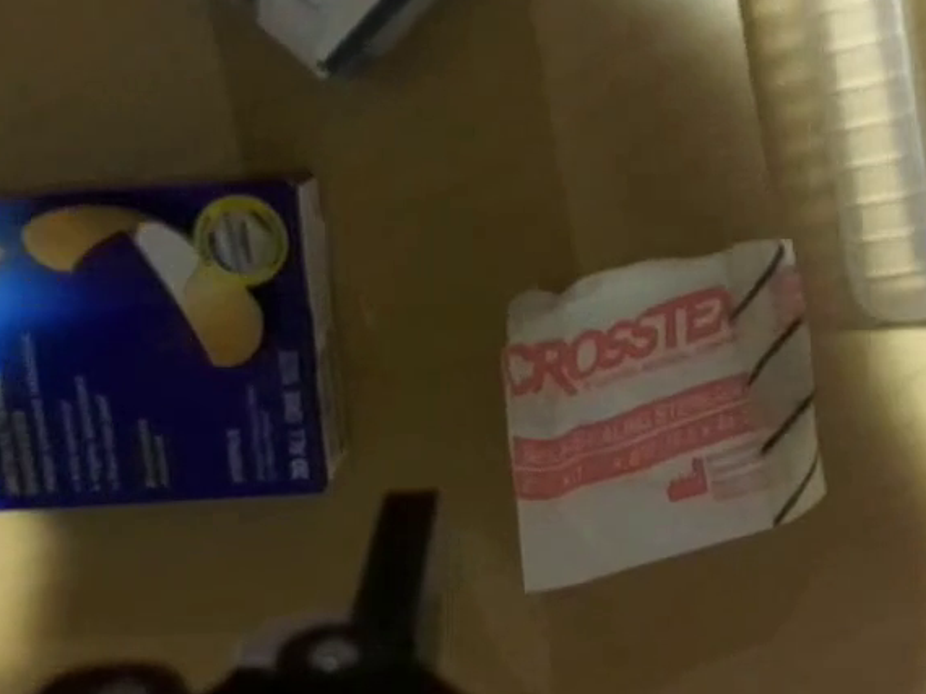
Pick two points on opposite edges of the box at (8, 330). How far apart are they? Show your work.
Physical size ≈ 6.8 cm
Edges: (1, 199), (19, 507)
Size in pixels = √((19 - 1)² + (507 - 199)²) = 309 px
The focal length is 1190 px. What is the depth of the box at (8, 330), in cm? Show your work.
Depth = focal length · physical size / size in pixels = 1190 · 6.8 / 309 = 26.2 cm
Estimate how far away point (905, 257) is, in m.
0.256
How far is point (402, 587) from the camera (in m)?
0.129
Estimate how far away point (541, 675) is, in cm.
31.9
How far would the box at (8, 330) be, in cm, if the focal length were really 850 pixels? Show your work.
Depth = focal length · physical size / size in pixels = 850 · 6.8 / 309 = 18.7 cm
